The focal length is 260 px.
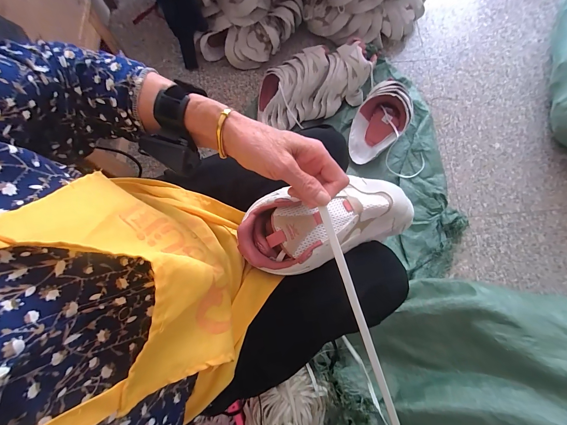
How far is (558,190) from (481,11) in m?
0.816

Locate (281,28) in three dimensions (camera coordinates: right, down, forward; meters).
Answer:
(-0.008, -0.675, 0.950)

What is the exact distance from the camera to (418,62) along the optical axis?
1.019 m

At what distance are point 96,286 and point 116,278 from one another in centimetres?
1.8

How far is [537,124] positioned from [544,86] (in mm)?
188

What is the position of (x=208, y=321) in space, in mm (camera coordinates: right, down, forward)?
(-78, 113, 268)

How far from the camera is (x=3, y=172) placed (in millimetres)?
205

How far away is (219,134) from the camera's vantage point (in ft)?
0.876

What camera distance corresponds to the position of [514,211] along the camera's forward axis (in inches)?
34.22

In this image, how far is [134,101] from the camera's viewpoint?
0.272 meters

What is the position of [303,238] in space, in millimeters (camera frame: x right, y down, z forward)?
(25, 33, 329)

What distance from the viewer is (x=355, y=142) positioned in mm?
874

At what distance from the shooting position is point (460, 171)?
0.904m

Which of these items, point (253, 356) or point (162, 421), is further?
point (253, 356)

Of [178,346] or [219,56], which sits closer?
[178,346]

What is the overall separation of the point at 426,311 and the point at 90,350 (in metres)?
0.671

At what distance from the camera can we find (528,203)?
0.881m

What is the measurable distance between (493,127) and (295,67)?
75.8cm

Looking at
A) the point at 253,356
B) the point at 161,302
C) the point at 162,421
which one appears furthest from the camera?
the point at 253,356

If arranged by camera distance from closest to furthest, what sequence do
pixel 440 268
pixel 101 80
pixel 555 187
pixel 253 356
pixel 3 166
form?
pixel 3 166 < pixel 101 80 < pixel 253 356 < pixel 440 268 < pixel 555 187

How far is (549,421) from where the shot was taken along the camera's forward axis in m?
0.498

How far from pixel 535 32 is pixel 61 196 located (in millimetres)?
1665

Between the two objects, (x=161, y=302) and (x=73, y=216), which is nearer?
(x=161, y=302)
